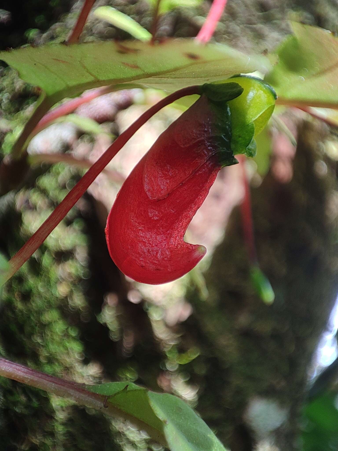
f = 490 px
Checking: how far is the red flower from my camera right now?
~6.7 cm
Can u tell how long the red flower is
~3.0 cm
